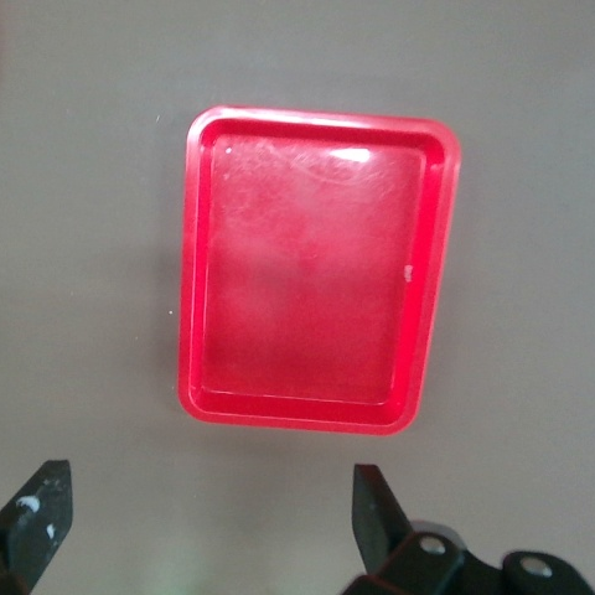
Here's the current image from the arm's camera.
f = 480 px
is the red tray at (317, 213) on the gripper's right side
yes
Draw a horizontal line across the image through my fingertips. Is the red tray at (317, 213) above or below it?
above
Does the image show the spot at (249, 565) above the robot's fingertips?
no
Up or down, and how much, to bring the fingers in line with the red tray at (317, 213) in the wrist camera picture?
4.3 in up
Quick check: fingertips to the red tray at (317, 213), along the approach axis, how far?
about 14.0 in
